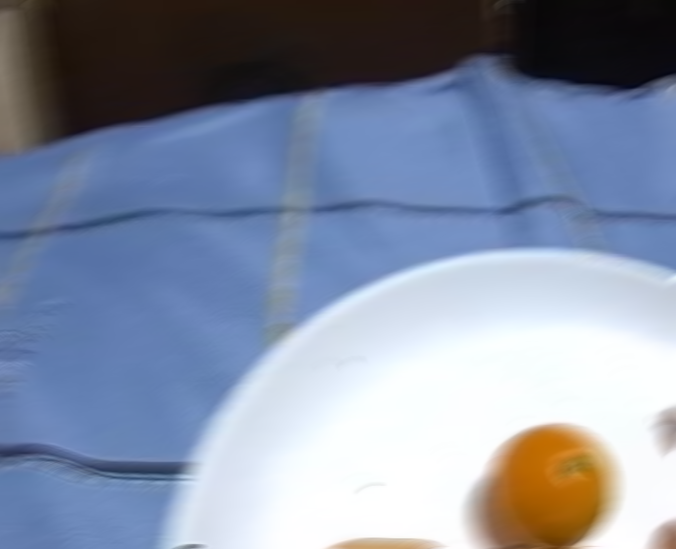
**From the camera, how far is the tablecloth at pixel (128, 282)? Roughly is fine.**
Looks like 28 cm.

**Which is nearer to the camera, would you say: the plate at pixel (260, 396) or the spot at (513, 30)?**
The plate at pixel (260, 396).

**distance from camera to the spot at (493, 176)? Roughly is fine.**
Estimated at 34 cm.

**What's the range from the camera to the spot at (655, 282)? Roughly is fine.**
Roughly 21 cm from the viewpoint.

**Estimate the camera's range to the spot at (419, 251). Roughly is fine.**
Looks like 29 cm.

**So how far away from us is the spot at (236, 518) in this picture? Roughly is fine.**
I'd say 15 cm.

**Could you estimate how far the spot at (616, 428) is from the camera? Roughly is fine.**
Looks like 19 cm.

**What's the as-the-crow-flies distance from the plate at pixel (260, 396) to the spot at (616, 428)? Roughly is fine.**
Just about 13 cm.

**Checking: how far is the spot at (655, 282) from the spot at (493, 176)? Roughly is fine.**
Just about 14 cm.

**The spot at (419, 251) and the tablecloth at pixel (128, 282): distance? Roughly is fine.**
~14 cm

